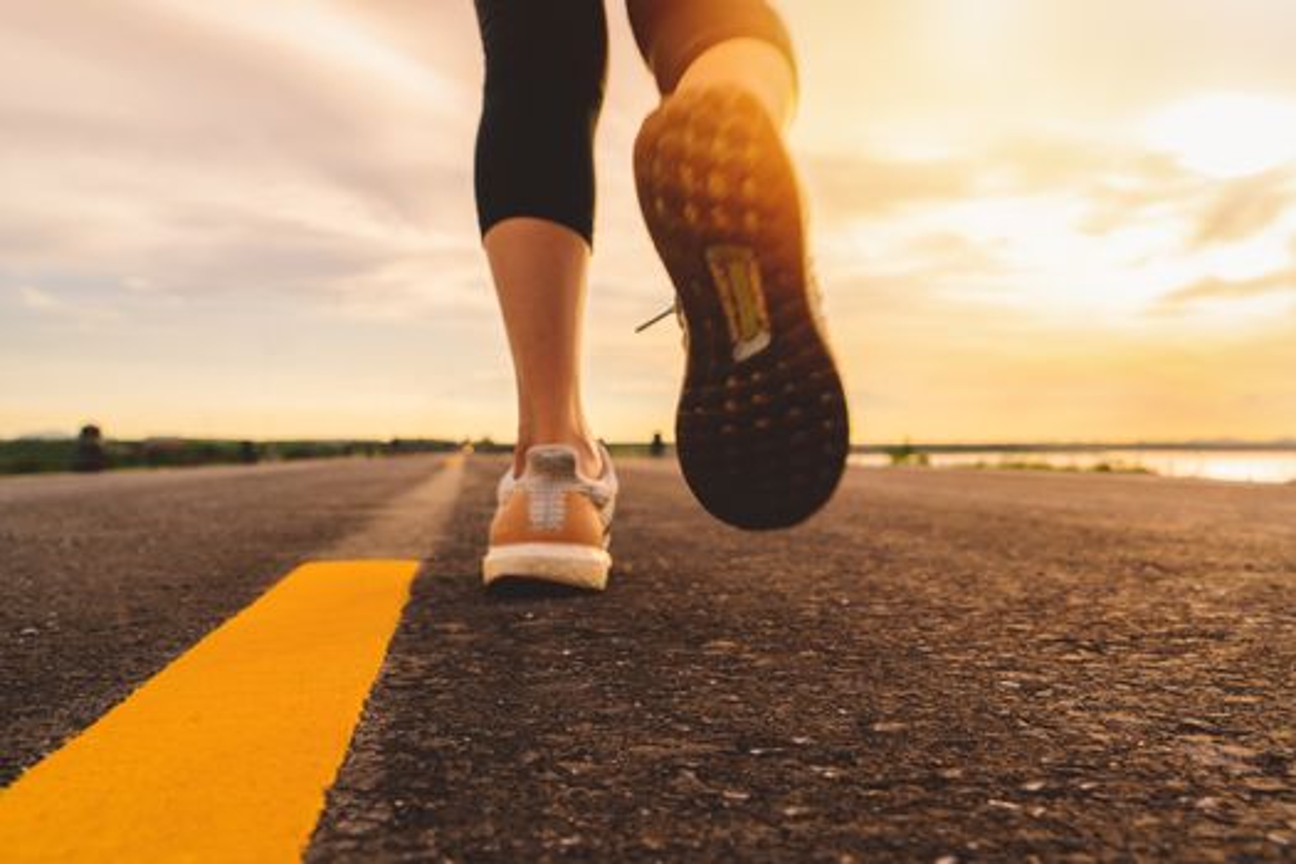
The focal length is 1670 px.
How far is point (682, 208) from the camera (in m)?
0.920
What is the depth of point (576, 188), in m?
1.094
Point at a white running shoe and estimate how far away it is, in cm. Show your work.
Location: (554, 522)
Opposite edges: (527, 578), (598, 445)
Size in the image = sqrt((598 - 527)^2 + (578 - 445)^2) = 151 px
Actual size ≈ 9.5 cm
Distance from the camera = focal length * actual size / size in the image = 1670 * 9.5 / 151 = 105.1 cm
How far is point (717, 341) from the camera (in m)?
0.928
